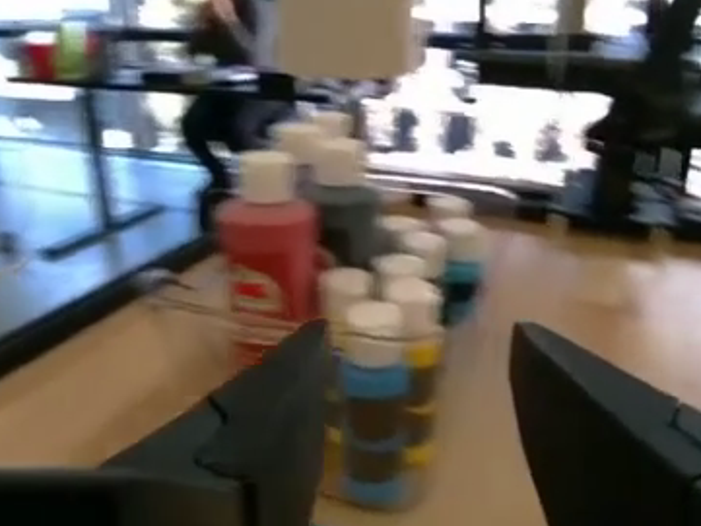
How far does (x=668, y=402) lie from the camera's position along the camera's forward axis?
75 millimetres

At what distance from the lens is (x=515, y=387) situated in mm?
103

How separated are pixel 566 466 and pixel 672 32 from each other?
621mm

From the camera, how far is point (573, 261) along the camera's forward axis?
62.3 centimetres

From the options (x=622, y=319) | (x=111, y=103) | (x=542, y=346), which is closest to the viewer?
(x=542, y=346)

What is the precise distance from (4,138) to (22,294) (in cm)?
278.6

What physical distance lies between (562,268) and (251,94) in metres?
1.79

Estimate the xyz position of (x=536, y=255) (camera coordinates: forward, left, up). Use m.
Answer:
(0.634, -0.189, 0.008)

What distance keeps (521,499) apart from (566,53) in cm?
95.7

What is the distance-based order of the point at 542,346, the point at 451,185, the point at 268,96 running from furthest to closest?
the point at 268,96 → the point at 451,185 → the point at 542,346

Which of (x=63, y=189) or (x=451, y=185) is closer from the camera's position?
(x=451, y=185)

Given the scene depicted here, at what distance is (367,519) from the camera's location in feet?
1.05

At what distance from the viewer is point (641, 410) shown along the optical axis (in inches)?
2.84

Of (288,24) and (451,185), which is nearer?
(288,24)

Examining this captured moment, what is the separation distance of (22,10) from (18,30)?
141 millimetres

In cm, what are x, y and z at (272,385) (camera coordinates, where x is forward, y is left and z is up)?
(8.0, 1.0, -1.5)

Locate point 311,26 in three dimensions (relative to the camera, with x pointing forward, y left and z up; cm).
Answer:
(61.2, 3.8, 23.4)

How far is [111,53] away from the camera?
2447mm

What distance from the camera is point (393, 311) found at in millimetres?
303

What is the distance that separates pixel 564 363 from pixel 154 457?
0.05 metres

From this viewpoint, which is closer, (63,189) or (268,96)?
(268,96)

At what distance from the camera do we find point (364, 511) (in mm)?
323

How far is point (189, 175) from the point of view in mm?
3965
